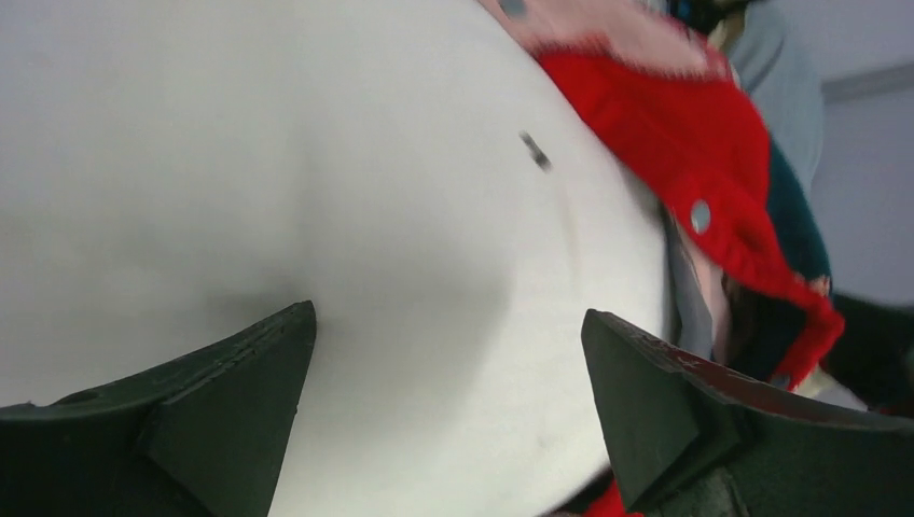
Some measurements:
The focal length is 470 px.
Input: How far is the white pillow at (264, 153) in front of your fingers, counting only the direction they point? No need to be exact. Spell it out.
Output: Three centimetres
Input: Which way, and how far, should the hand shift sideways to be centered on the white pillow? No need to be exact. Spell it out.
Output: Left: five centimetres
